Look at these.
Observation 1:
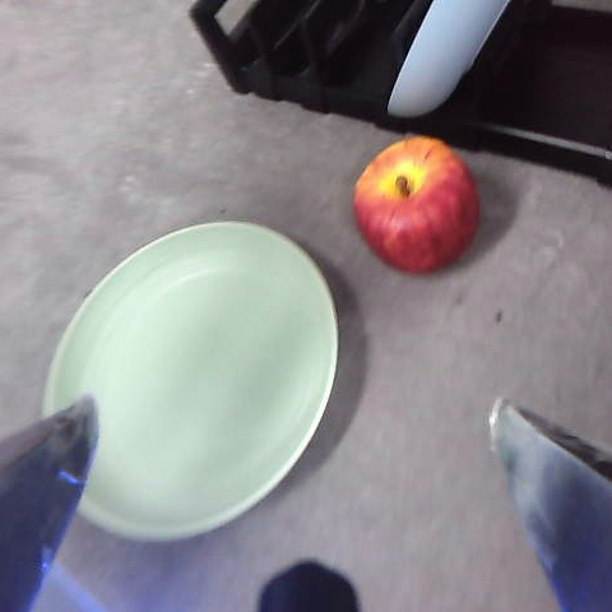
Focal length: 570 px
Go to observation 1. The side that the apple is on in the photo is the right.
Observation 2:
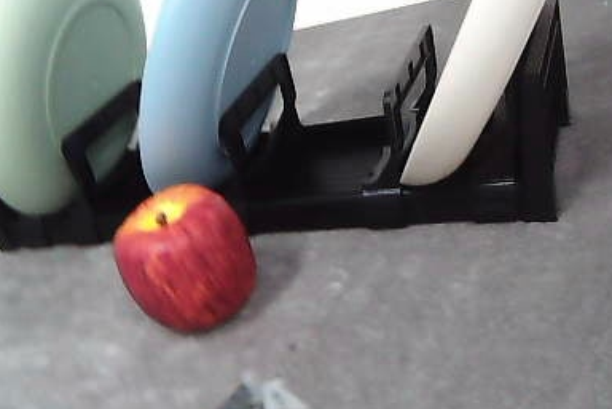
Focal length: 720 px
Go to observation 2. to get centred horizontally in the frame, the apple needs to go right.
